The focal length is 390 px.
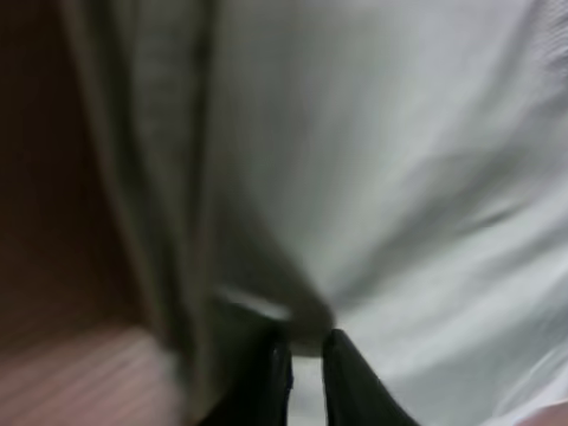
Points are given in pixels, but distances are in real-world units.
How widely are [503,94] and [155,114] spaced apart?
0.101m

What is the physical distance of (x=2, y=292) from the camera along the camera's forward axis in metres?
0.086

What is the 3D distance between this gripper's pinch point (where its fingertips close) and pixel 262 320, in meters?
0.018

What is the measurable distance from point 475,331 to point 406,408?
4.0 cm

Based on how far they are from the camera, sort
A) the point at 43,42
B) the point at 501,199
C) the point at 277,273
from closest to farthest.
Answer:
the point at 43,42
the point at 277,273
the point at 501,199

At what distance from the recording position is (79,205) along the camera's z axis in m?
0.086

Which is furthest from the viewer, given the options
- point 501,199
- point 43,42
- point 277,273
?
point 501,199

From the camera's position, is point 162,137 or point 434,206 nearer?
point 162,137

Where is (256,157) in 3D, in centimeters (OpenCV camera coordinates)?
(-0.7, -1.3, 9.3)

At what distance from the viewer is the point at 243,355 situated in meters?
0.111

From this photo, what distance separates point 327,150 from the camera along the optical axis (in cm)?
9.9

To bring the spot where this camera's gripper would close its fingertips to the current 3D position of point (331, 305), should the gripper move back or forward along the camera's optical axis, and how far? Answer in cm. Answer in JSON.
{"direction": "forward", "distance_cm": 2.1}

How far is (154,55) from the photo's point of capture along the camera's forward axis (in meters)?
0.080

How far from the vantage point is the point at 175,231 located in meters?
0.094

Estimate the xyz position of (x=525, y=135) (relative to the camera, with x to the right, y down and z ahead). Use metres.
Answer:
(0.081, -0.026, 0.124)

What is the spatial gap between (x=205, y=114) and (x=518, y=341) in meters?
0.158

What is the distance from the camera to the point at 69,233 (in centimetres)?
8.7

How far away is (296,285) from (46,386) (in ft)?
0.220

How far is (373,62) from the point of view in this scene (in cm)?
9.5

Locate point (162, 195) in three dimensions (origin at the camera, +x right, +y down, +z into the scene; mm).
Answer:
(-28, -4, 90)

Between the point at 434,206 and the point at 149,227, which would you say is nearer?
the point at 149,227

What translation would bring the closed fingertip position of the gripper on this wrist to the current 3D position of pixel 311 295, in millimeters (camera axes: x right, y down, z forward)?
(4, -10, 17)

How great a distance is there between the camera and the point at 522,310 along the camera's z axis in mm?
152

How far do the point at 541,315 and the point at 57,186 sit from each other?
18.1cm

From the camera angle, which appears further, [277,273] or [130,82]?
[277,273]

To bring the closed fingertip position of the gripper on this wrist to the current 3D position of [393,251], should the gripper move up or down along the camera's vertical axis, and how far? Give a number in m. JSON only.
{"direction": "up", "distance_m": 0.022}

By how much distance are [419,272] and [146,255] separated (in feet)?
0.278
